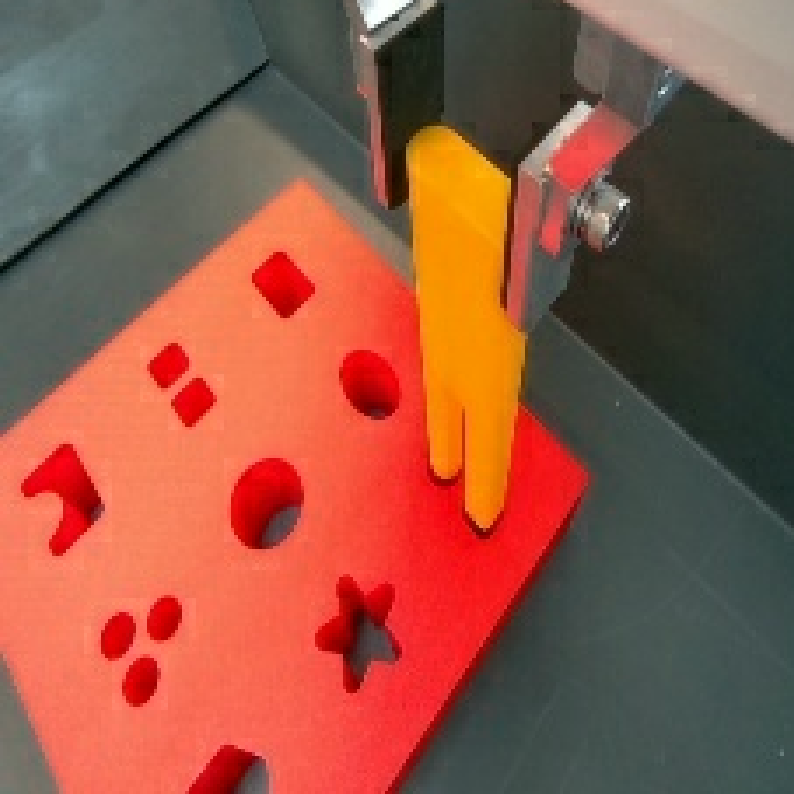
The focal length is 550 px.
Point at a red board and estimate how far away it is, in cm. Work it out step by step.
Pixel: (166, 624)
Edge pixels: (77, 373), (426, 736)
Apparent span = sqrt((426 - 77)**2 + (736 - 373)**2) = 504 px
Physical span ~ 23.5 cm
Depth = focal length * physical span / apparent span = 550 * 23.5 / 504 = 25.6 cm
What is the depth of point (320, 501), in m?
0.270
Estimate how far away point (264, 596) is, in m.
0.251
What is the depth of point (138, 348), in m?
0.307
